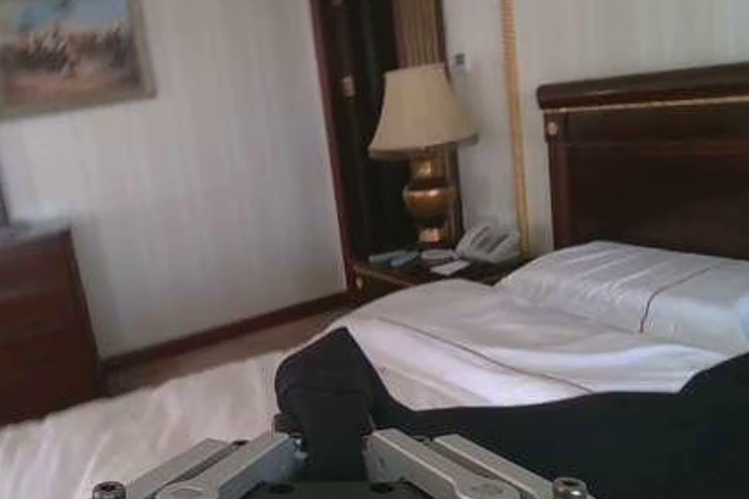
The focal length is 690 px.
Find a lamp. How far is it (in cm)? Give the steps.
Position in the image: (426, 119)
Endpoints: (407, 209), (440, 65)
Span in pixels = sqrt((440 - 407)**2 + (209 - 65)**2) = 148 px
Actual span ~ 56.6 cm
Depth = focal length * actual span / span in pixels = 690 * 56.6 / 148 = 263.9 cm
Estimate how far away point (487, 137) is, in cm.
271.6
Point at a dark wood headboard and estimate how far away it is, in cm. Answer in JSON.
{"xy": [702, 160], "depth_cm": 190.2}
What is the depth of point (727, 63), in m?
1.770
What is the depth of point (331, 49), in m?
3.723
